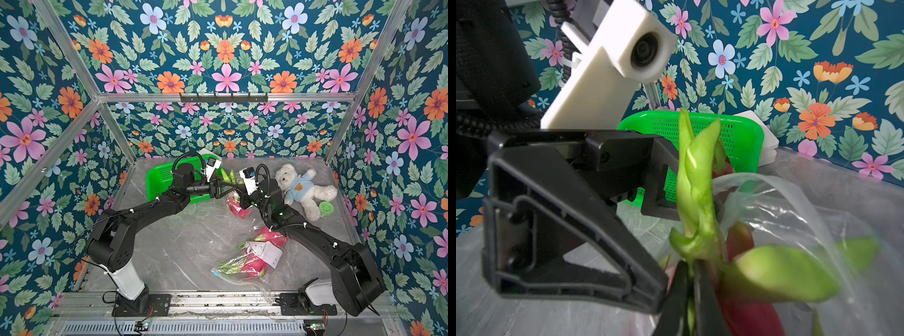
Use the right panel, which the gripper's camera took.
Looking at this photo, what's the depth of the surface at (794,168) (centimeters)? 42.4 centimeters
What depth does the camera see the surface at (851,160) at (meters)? 0.396 meters
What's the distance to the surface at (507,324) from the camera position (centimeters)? 32.7 centimeters
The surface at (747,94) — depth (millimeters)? 489 millimeters
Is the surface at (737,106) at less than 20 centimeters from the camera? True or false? false
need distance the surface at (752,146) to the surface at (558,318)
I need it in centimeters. 44.2 centimeters
